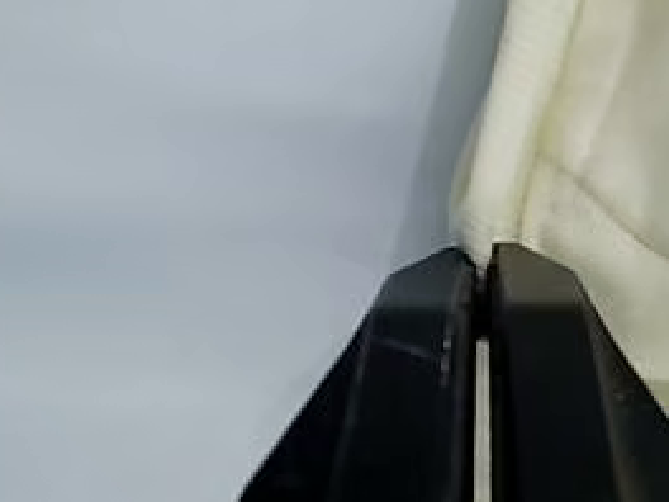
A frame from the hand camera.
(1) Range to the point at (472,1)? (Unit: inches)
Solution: 3.7 in
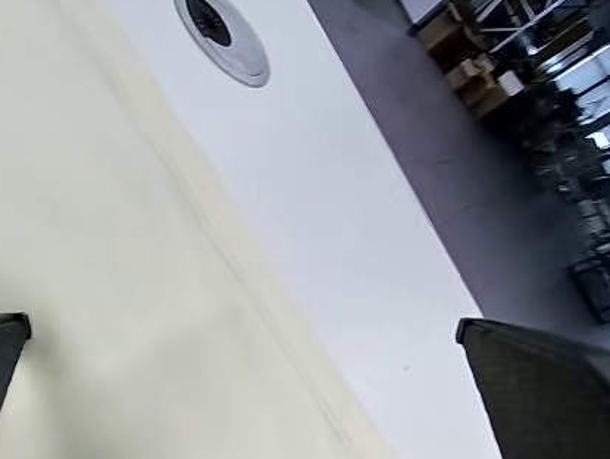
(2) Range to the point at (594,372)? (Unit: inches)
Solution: 2.5 in
